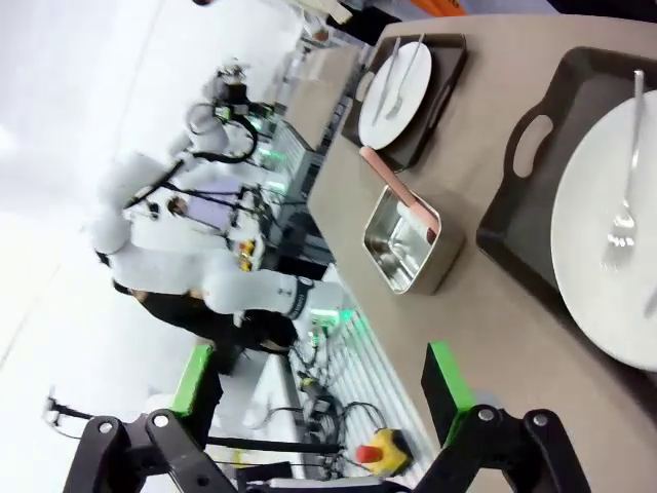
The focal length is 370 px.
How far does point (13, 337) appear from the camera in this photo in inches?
101.53

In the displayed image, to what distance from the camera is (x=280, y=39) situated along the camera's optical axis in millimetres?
4296

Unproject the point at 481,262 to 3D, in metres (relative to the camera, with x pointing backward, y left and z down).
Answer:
(-0.447, -0.193, 0.011)

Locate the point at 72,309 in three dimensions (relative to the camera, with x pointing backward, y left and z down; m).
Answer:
(-3.256, 2.739, 0.595)

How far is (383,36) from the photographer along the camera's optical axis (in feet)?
3.00

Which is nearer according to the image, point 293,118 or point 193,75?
point 293,118

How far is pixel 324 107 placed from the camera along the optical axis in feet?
6.19

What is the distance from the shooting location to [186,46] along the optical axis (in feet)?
13.46

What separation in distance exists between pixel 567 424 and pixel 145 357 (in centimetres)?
372.8

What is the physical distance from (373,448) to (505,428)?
64.8cm

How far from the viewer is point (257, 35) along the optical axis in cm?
423.5

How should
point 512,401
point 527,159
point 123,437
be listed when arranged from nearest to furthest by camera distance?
point 123,437 → point 512,401 → point 527,159

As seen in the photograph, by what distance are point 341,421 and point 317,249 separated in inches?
63.81

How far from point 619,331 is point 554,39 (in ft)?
1.27

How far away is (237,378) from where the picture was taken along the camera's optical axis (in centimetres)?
300.1

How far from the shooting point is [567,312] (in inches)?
12.56

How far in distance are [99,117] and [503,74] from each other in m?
5.34

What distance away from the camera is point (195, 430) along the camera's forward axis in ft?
0.33

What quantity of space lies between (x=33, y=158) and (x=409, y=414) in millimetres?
5675

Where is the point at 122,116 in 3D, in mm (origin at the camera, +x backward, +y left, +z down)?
(-4314, 2849, -1880)

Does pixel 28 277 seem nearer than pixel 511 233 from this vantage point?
No

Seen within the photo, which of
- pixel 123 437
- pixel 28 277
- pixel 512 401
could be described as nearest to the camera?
pixel 123 437

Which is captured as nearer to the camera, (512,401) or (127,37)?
(512,401)
